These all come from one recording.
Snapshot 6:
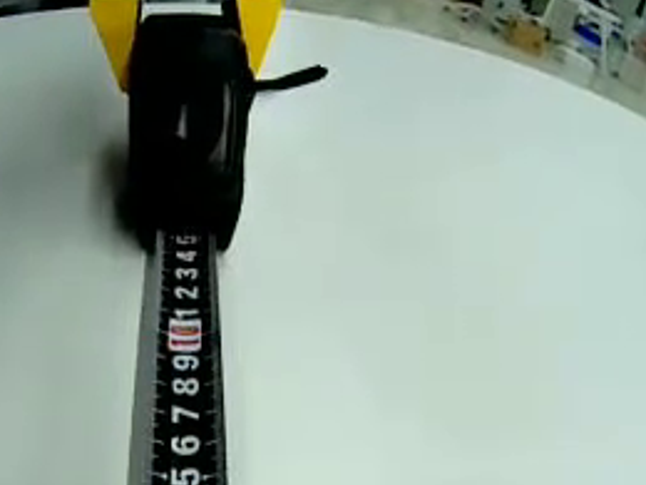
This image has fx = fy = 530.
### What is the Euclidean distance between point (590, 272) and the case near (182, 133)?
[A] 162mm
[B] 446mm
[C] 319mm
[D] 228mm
[D] 228mm

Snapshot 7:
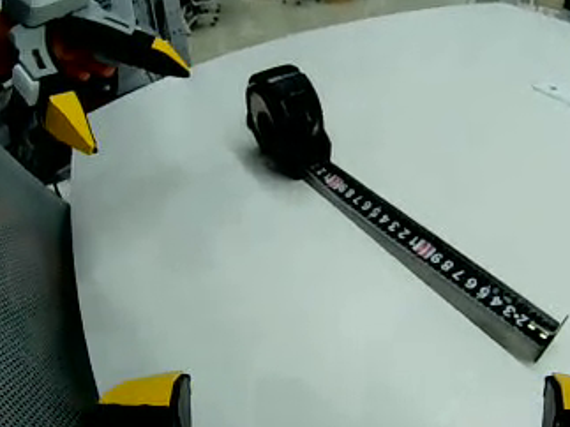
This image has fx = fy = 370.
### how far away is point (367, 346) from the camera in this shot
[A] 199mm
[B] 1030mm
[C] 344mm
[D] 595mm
[A] 199mm

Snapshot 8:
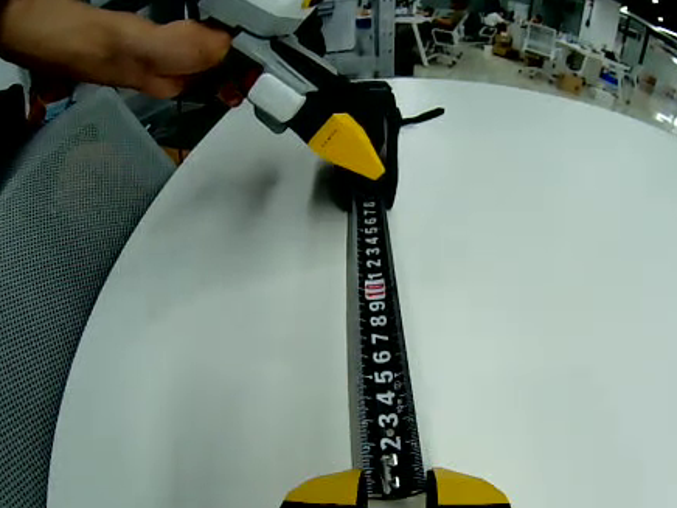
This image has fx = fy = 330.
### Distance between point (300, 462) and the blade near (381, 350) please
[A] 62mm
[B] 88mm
[A] 62mm

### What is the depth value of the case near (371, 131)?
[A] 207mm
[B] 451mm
[A] 207mm

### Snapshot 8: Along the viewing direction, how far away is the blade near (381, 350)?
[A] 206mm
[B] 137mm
[B] 137mm

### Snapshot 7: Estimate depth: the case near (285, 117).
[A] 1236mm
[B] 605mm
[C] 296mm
[C] 296mm

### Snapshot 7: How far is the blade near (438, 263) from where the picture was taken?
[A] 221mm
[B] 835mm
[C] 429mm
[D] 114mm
[A] 221mm

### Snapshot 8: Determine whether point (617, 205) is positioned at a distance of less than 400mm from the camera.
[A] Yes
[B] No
[A] Yes

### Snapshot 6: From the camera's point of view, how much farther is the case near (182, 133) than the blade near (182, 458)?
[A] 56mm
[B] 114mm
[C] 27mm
[A] 56mm

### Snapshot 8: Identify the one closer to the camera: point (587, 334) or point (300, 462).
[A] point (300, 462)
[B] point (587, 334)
[A] point (300, 462)

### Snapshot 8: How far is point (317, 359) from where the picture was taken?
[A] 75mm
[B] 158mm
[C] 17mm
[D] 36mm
[B] 158mm

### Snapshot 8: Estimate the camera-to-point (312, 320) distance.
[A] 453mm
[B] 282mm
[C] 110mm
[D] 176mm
[D] 176mm

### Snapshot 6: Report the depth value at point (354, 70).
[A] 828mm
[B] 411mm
[B] 411mm

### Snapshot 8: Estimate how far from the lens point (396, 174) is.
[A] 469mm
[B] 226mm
[B] 226mm

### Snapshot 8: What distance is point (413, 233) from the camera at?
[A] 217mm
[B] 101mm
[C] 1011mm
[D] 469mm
[A] 217mm

